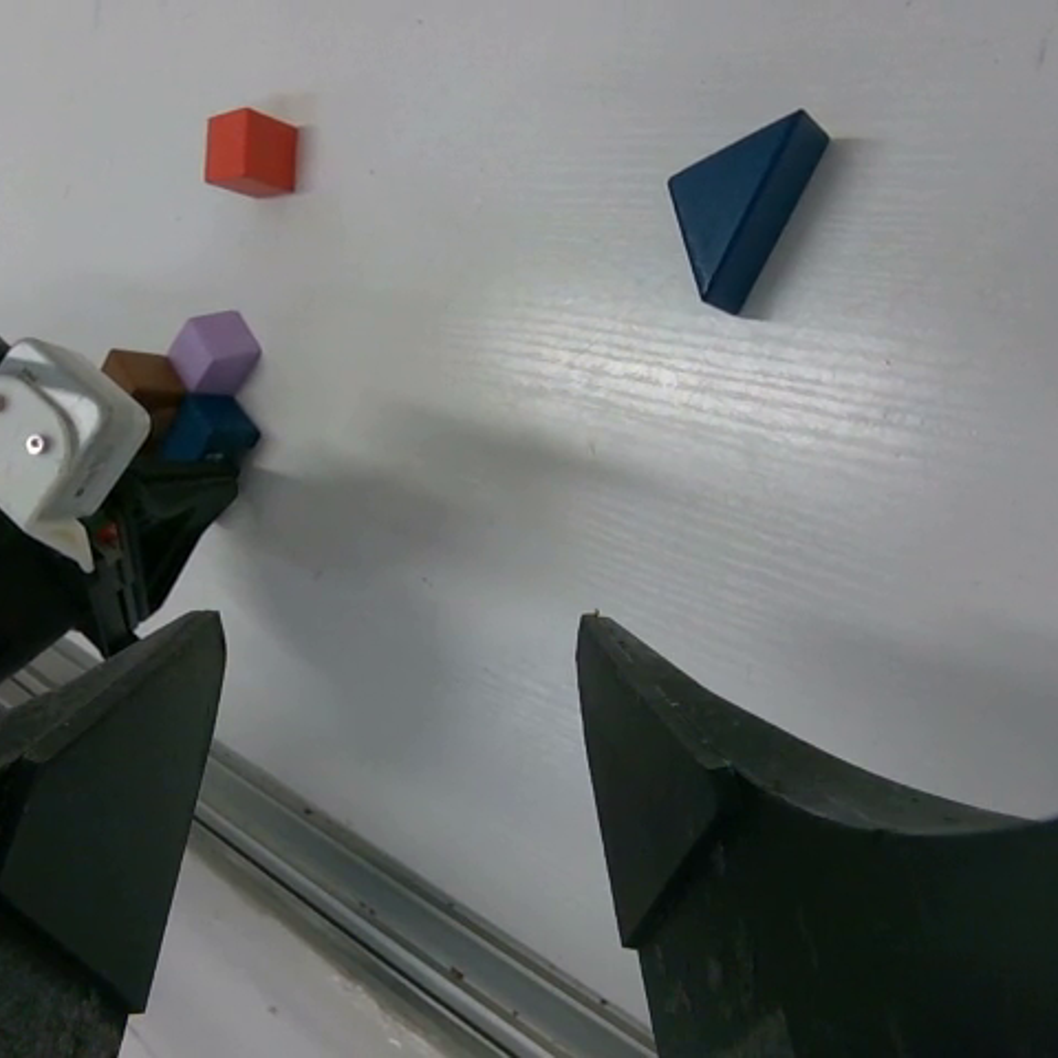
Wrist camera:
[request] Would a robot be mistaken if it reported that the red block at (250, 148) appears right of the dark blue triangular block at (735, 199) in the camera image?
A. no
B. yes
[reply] B.
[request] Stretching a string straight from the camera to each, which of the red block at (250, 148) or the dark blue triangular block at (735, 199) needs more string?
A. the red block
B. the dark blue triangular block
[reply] A.
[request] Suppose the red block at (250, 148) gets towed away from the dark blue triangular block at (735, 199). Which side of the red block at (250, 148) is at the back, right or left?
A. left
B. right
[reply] B.
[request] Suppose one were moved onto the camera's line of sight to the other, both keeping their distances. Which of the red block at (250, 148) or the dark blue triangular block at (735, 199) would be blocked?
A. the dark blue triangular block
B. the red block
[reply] B.
